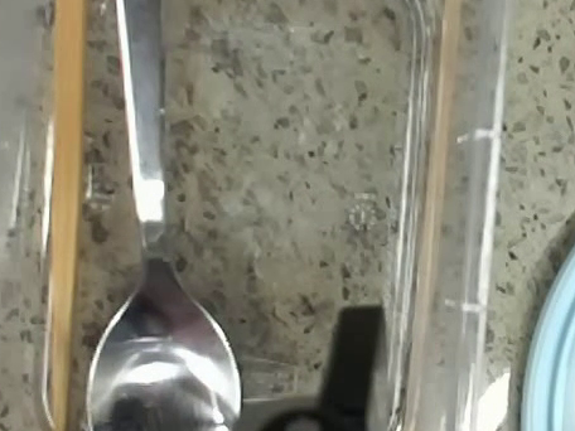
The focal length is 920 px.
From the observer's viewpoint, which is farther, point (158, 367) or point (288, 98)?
point (288, 98)

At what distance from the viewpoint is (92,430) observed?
0.857 ft

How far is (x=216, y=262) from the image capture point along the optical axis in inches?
10.84

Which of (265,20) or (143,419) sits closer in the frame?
(143,419)

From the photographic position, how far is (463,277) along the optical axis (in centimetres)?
26.0

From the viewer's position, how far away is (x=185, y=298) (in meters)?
0.259

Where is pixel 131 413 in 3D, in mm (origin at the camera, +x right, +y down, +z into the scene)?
(-40, 53, 256)

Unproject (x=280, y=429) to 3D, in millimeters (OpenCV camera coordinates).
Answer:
(-1, 27, 116)

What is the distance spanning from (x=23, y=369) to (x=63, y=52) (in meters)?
0.094

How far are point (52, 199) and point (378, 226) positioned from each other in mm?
89

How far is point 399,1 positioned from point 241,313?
0.336 feet

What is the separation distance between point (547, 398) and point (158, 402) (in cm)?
11.1

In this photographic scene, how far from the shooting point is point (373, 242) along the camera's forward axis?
0.899ft

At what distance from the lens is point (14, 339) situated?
0.911ft

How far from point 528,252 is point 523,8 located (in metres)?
0.074

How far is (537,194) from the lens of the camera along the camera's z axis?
272 mm

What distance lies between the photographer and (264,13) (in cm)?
27.6

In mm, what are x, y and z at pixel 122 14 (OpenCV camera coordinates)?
(-39, -49, 241)

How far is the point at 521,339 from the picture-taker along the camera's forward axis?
27.2 cm

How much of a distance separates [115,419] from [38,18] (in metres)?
0.114
